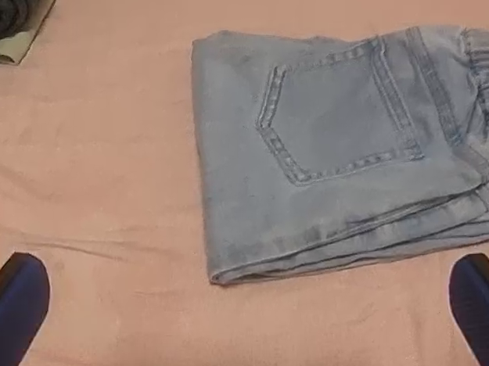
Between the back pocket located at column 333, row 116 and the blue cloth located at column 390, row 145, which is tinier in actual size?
The back pocket.
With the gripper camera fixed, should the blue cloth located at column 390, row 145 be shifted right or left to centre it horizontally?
Left.
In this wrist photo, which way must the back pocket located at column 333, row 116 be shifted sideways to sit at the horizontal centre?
Left.
